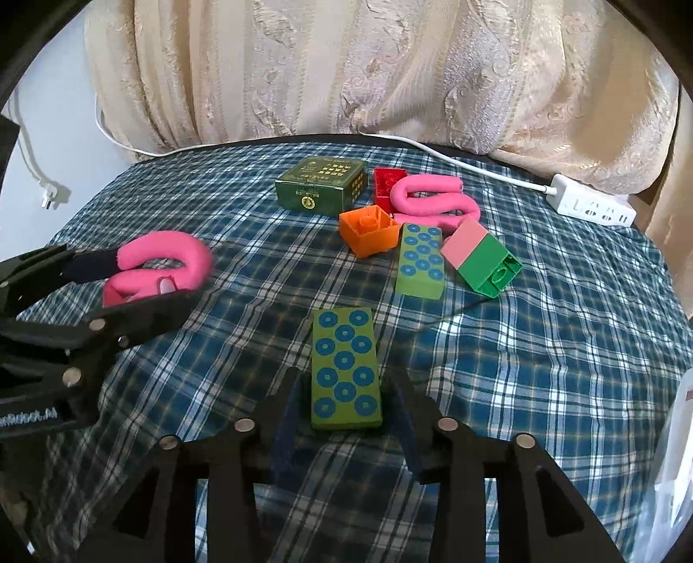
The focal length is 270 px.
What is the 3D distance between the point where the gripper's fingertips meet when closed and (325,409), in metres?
0.026

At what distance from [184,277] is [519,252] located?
0.788ft

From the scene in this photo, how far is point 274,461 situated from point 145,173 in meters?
0.618

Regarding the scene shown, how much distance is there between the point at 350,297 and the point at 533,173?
327 mm

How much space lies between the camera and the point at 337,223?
0.703 feet

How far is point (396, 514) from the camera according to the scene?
87 millimetres

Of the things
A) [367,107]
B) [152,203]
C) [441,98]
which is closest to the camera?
[441,98]

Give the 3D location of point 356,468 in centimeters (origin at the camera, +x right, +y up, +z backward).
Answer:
(0.3, -7.2, -10.2)

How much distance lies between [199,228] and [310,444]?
0.723 feet

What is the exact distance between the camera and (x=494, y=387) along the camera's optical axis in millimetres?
121

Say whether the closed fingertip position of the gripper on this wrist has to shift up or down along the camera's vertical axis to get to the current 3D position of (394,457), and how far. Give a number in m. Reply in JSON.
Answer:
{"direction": "down", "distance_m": 0.032}

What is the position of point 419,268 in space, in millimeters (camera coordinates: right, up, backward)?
(43, 22, -158)

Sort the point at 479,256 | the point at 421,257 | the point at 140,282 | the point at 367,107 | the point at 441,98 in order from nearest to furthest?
1. the point at 140,282
2. the point at 479,256
3. the point at 421,257
4. the point at 441,98
5. the point at 367,107

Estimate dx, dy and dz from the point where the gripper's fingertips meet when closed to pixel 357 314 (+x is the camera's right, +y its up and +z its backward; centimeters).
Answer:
(0.4, 3.2, -0.7)

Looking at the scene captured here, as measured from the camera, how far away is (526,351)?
0.436 ft

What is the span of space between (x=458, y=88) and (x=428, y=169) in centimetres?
12.1

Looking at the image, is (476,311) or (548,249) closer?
(476,311)

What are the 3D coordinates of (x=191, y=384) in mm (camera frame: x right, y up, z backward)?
(-88, -45, -127)

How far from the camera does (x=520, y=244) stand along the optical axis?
19.6 cm

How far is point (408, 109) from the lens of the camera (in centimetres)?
29.9

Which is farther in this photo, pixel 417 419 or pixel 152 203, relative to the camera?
pixel 152 203

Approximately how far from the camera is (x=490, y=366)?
12.8 centimetres

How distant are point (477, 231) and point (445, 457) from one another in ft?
0.422

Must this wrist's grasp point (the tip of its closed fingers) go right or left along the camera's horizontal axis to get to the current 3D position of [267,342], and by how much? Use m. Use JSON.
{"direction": "left", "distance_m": 0.047}

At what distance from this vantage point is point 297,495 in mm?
94

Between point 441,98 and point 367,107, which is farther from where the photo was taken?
point 367,107

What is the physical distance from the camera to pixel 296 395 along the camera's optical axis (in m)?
0.097
